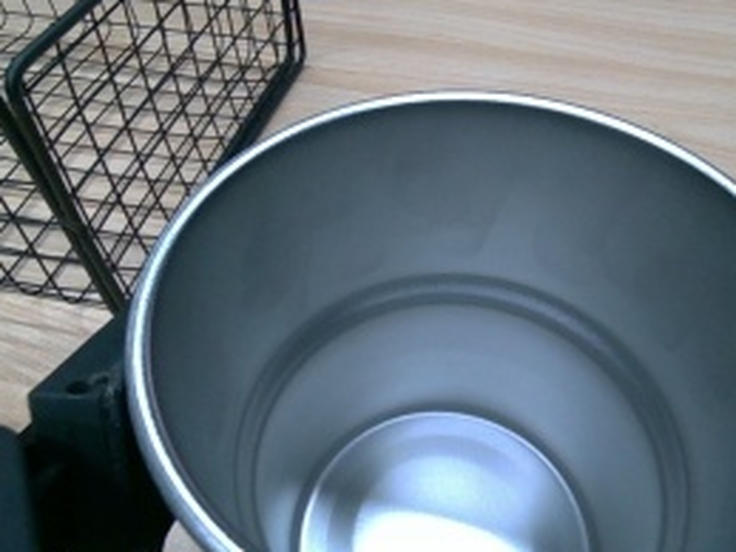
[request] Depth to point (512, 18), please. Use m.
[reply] Looks like 0.283 metres.
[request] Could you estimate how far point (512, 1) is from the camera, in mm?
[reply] Close to 294 millimetres.
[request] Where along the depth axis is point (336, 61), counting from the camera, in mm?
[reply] Close to 263 millimetres.
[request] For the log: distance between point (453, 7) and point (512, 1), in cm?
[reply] It's about 3.0 centimetres.
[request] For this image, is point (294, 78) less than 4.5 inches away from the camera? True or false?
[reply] False
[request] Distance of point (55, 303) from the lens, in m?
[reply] Its depth is about 0.181 metres.
